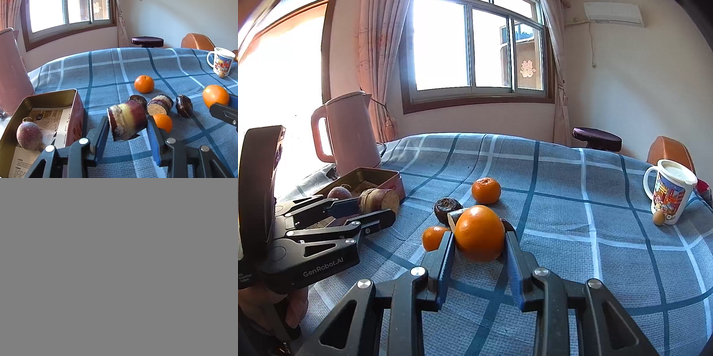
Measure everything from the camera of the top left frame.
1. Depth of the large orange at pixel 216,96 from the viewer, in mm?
112
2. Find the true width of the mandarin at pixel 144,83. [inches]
1.9
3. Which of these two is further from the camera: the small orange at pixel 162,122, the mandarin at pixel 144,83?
mandarin
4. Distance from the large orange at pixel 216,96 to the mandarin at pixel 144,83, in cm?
17.0
